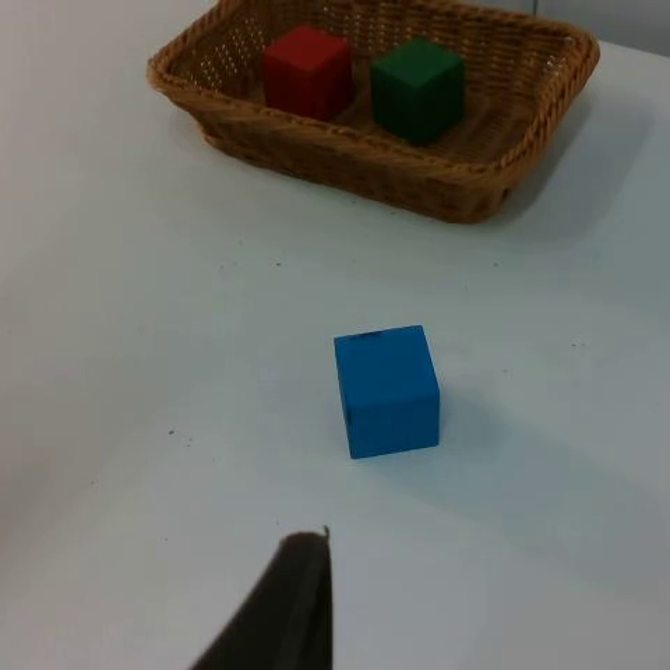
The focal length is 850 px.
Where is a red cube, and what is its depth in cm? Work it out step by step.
Location: (307, 63)
Opposite edges: (265, 75), (351, 70)
Span in the image = sqrt((351 - 265)^2 + (75 - 70)^2) = 86 px
True span ≈ 6.5 cm
Distance from the camera = focal length * true span / span in the image = 850 * 6.5 / 86 = 64.2 cm
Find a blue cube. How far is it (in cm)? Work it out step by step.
Location: (385, 369)
Opposite edges: (380, 332), (399, 450)
Span in the image = sqrt((399 - 380)^2 + (450 - 332)^2) = 120 px
True span ≈ 6.6 cm
Distance from the camera = focal length * true span / span in the image = 850 * 6.6 / 120 = 46.8 cm
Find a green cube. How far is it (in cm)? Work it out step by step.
Location: (419, 77)
Opposite edges: (371, 92), (464, 92)
Span in the image = 464 - 371 = 93 px
True span ≈ 6.8 cm
Distance from the camera = focal length * true span / span in the image = 850 * 6.8 / 93 = 62.2 cm
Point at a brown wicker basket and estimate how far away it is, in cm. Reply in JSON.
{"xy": [528, 63], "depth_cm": 64.7}
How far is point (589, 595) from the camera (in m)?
0.41
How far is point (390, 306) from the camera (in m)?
0.54
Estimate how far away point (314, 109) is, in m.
0.64
